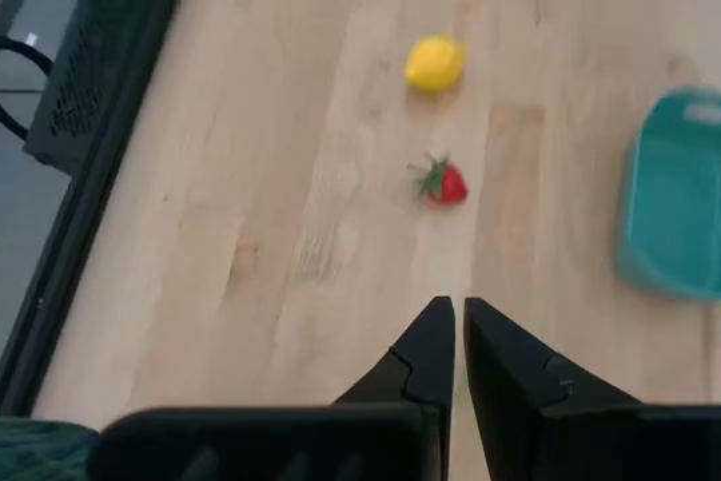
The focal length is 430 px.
[request] How do I get the red strawberry at pixel (x=441, y=182) to the location of the yellow lemon at pixel (x=435, y=59)? Answer in camera directions: left/right, up/down, forward/back.
A. left 0.003 meters; up 0.102 meters; forward 0.019 meters
B. left 0.003 meters; down 0.102 meters; forward 0.019 meters
[reply] A
[request] To reach the teal tupperware, which way would the yellow lemon need to slide across the image, right or left?
A. right
B. left
[reply] A
[request] vertically in the picture, does the yellow lemon go down or up to reach the teal tupperware?
A. up
B. down
[reply] B
